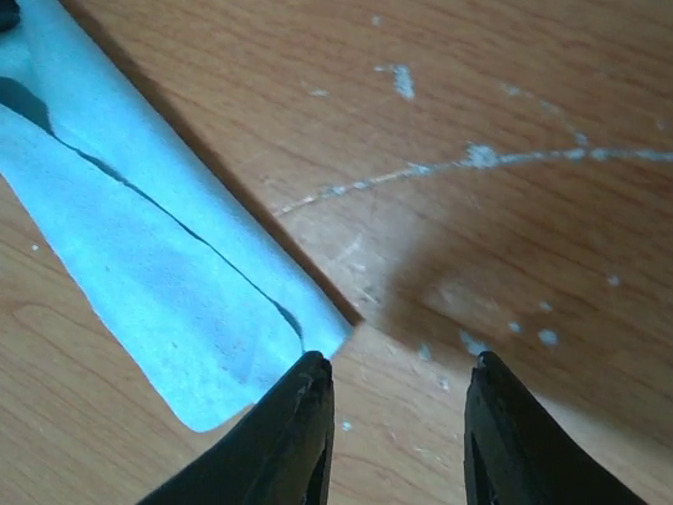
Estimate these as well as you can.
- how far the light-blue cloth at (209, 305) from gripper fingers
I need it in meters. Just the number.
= 0.057
